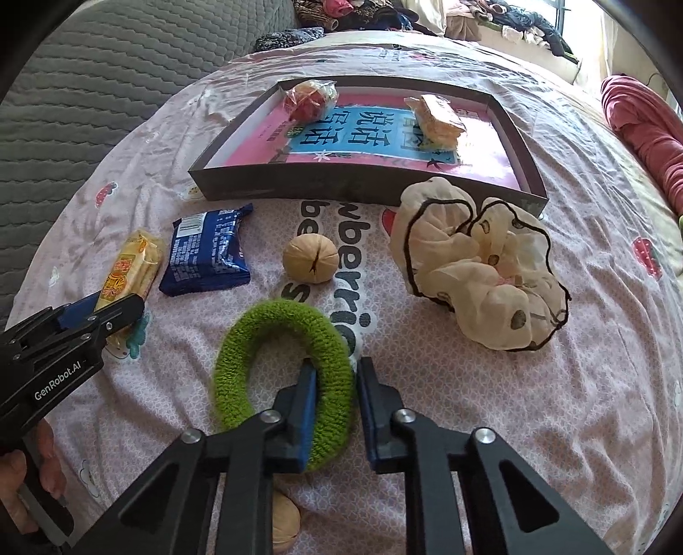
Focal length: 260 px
the spot at column 466, row 158 vs the spot at column 480, row 337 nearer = The spot at column 480, row 337.
the spot at column 141, row 255 range from camera = 16.1cm.
farther of the spot at column 176, row 292 and the spot at column 129, row 177 = The spot at column 129, row 177.
the spot at column 258, row 381 depth (from camera) = 12.7cm.
the spot at column 502, row 246 z-depth = 11.5cm.
